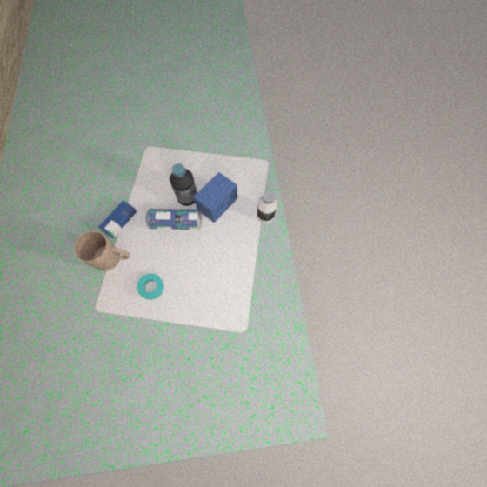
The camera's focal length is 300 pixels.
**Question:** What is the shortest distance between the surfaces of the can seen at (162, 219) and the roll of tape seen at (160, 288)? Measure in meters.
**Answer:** 0.12

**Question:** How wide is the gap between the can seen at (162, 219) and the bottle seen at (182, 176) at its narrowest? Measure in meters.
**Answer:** 0.03

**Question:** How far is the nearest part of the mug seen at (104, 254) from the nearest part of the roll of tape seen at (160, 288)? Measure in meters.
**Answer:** 0.05

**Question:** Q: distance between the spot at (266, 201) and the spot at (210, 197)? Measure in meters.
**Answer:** 0.14

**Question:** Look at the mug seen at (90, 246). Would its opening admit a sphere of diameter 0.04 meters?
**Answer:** Yep

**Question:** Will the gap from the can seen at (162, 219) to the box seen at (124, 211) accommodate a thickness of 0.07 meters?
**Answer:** Nope

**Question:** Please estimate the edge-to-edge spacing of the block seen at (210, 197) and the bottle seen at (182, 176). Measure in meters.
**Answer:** 0.02

